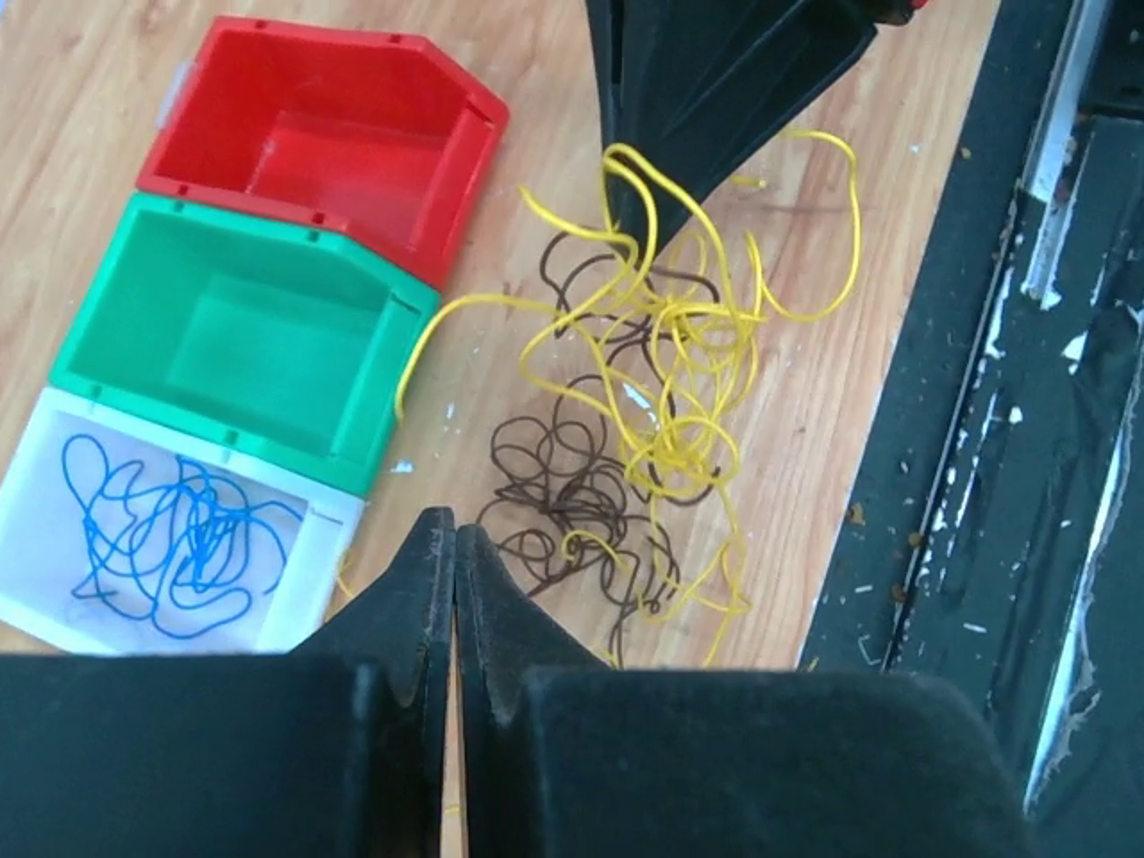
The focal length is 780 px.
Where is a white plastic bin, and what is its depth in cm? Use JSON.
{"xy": [195, 590], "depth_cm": 44.5}
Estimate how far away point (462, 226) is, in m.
0.439
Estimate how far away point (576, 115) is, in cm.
46.9
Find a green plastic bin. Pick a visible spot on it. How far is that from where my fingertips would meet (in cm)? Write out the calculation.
Where the fingertips would meet: pixel (455, 533), depth ≈ 14.9 cm
Green plastic bin: pixel (247, 326), depth ≈ 48.8 cm
Forward = object depth − fingertip depth = 48.8 − 14.9 = 33.9 cm
Right of the fingertips ≈ -13.3 cm
Down from the fingertips ≈ -8.9 cm
Distance = √(forward² + right² + down²) = √(33.9² + (-13.3)² + (-8.9)²) = 37.5 cm
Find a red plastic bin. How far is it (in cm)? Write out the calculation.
Position in the image: (331, 129)
Edges: (186, 81), (481, 180)
Apparent span = √((481 − 186)² + (180 − 81)²) = 311 px
Physical span ≈ 18.3 cm
Distance = focal length × physical span ÷ apparent span = 780 × 18.3 ÷ 311 = 45.9 cm
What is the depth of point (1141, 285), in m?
0.368
